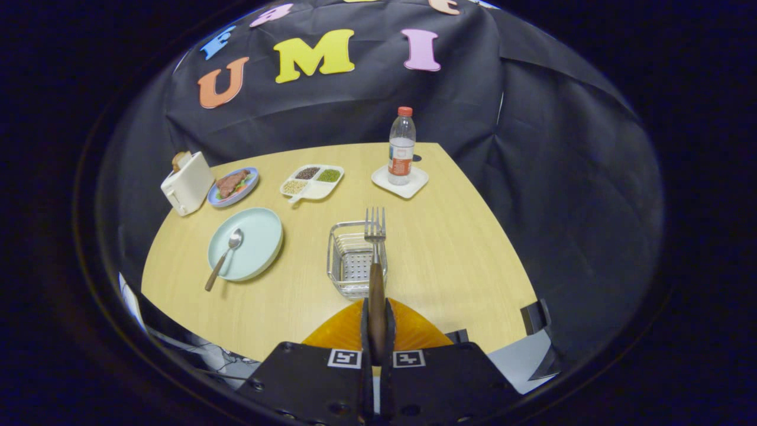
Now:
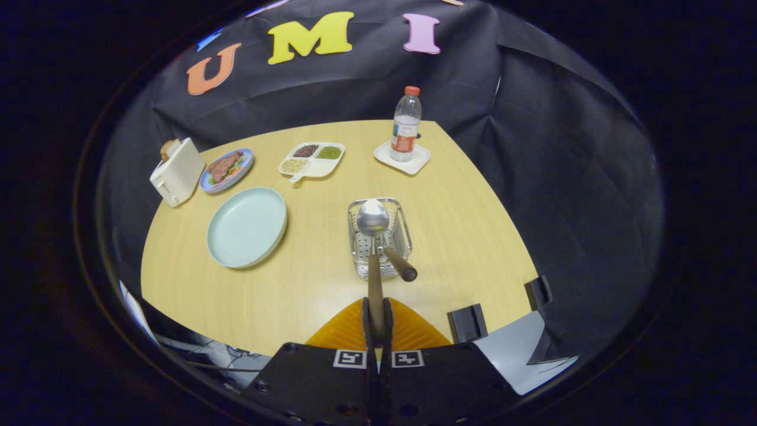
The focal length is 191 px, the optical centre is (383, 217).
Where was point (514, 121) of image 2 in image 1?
[518, 138]
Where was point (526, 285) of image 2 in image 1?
[522, 309]
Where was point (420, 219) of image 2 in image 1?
[411, 243]
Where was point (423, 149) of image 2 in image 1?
[421, 172]
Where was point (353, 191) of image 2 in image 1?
[347, 214]
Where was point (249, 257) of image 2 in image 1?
[245, 271]
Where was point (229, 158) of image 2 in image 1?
[237, 175]
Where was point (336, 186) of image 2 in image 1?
[331, 209]
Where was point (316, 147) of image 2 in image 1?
[317, 169]
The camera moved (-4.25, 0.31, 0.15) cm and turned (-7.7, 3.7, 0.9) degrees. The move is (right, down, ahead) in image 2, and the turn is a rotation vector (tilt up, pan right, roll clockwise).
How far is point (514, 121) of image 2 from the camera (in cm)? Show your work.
Match in image 1: (518, 138)
Lens distortion: too large to triangulate
Depth by eye ~ 63.6 cm
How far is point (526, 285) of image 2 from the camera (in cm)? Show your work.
Match in image 1: (522, 309)
Lens distortion: too large to triangulate
Depth by eye ~ 28.6 cm
